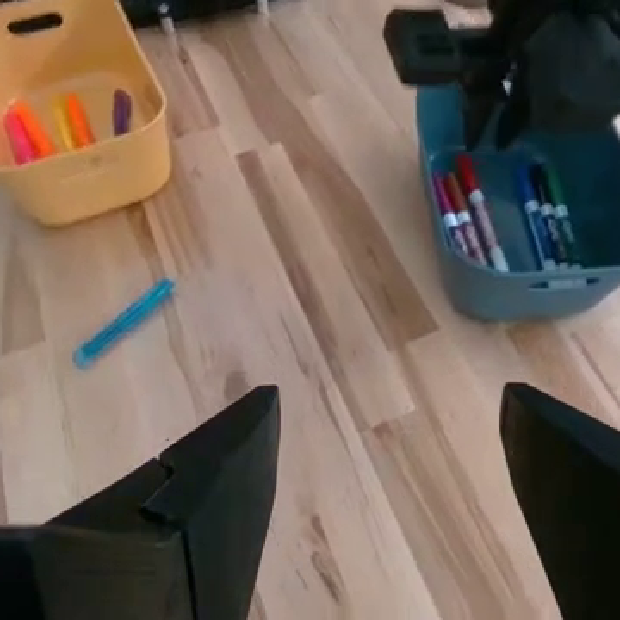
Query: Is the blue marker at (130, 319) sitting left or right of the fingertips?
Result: The answer is left.
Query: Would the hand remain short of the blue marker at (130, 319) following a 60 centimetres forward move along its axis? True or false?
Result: false
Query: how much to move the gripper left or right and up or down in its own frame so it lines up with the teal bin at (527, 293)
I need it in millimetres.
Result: The sideways and vertical offset from the gripper's axis to the teal bin at (527, 293) is 110 millimetres to the right and 64 millimetres down.
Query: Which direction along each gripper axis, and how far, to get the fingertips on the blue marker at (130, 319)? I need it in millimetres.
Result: In the end effector's own frame, reaching the blue marker at (130, 319) takes a move of 168 millimetres to the left, 94 millimetres down and 282 millimetres forward.
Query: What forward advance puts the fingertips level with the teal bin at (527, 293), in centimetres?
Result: That'd be 25.3 centimetres.
